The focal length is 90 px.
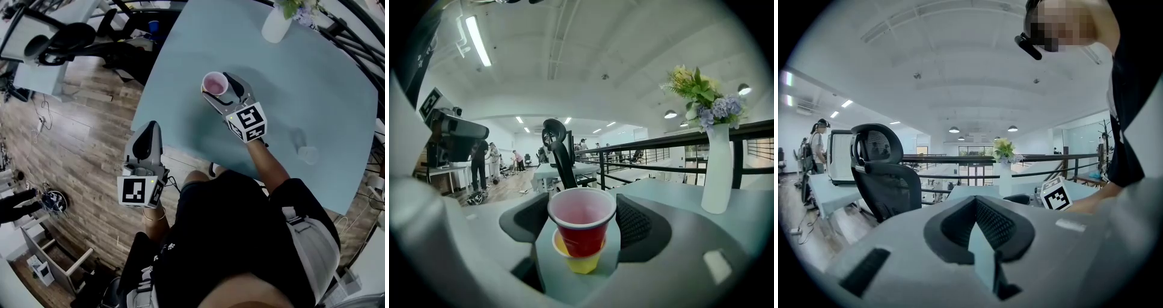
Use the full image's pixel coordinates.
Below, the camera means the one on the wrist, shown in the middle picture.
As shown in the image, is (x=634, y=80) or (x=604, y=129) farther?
(x=604, y=129)

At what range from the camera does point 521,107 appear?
223.0 cm

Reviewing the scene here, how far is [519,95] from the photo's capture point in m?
2.169

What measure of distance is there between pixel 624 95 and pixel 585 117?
6.954 ft

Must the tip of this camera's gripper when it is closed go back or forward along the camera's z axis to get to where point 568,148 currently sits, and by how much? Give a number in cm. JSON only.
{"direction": "forward", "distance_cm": 101.5}

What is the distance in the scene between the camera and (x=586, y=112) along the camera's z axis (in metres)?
2.956

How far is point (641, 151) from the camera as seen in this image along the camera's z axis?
4.125 m

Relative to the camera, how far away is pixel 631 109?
11.584 feet

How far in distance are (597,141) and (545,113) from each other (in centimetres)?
344.6

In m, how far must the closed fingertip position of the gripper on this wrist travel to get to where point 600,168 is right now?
1.303

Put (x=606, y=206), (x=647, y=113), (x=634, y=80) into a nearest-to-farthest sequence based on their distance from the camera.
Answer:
(x=606, y=206), (x=634, y=80), (x=647, y=113)

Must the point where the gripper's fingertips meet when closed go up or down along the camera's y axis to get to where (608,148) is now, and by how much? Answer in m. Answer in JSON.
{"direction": "up", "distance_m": 0.088}

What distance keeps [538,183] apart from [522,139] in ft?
17.699

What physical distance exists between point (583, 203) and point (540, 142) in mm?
6019

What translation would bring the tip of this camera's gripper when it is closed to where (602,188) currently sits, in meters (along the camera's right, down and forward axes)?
(0.325, 0.522, 1.255)

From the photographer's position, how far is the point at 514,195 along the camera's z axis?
198.8cm

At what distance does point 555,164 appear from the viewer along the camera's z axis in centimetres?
122.6

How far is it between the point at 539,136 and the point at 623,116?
4.839 meters

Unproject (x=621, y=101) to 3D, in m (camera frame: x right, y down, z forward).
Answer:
(1.666, -2.099, 3.333)

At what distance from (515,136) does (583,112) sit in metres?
4.943

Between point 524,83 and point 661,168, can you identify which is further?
point 524,83

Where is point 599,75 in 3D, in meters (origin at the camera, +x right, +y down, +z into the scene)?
(0.592, -2.566, 2.478)

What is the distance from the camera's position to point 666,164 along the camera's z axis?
3.839 m

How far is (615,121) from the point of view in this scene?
3428 mm

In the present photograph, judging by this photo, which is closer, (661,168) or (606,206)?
(606,206)

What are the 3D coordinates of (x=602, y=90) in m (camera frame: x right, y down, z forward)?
(0.758, -2.304, 3.009)

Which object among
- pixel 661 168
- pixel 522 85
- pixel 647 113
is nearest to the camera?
pixel 661 168
